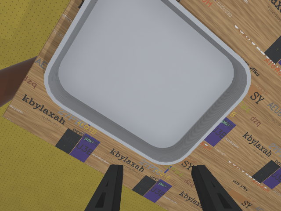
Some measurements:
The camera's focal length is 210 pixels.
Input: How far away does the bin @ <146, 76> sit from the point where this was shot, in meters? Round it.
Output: 0.41m
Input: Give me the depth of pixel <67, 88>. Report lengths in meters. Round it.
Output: 0.42m
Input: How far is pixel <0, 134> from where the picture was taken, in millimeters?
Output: 1227mm
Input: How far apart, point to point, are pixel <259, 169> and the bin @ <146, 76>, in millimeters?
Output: 373mm
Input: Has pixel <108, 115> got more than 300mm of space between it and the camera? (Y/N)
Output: Y
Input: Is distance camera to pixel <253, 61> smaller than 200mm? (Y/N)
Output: N
